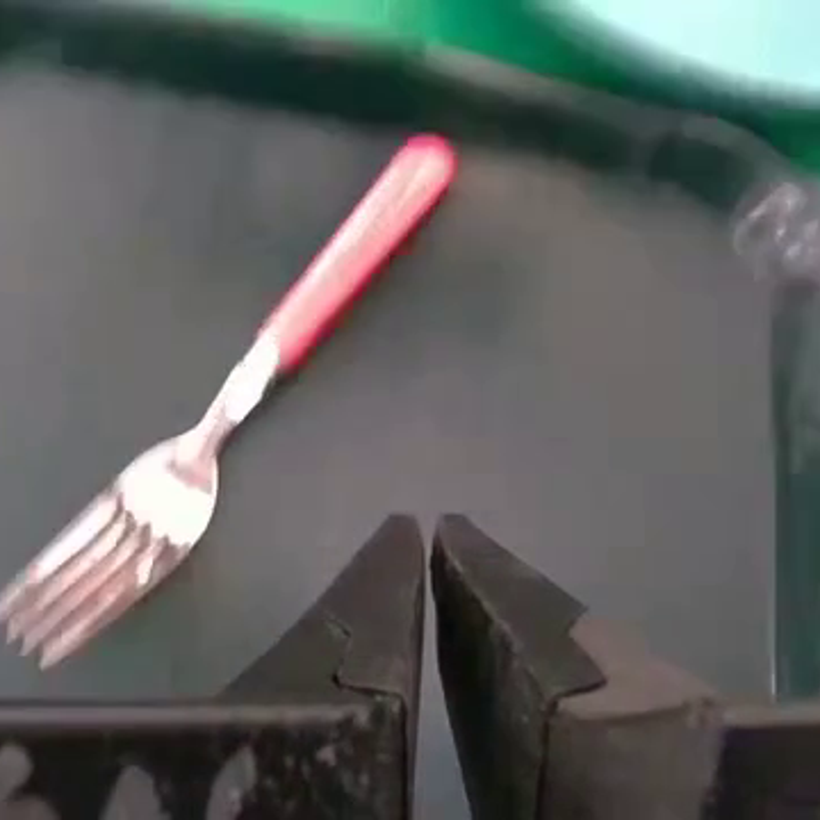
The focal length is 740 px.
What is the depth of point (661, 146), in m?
0.248
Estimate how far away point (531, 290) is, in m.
0.239
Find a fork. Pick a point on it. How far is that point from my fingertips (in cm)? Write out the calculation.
Where the fingertips would meet: at (428, 546), depth ≈ 11.0 cm
Fork: at (222, 424), depth ≈ 21.5 cm
Ahead = object depth - fingertip depth = 21.5 - 11.0 = 10.5 cm
Right of the fingertips ≈ -5.0 cm
Down from the fingertips ≈ -1.7 cm
Straight-line distance = sqrt(ahead^2 + right^2 + down^2) = sqrt(10.5^2 + (-5.0)^2 + (-1.7)^2) = 11.8 cm
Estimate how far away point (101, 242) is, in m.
0.234
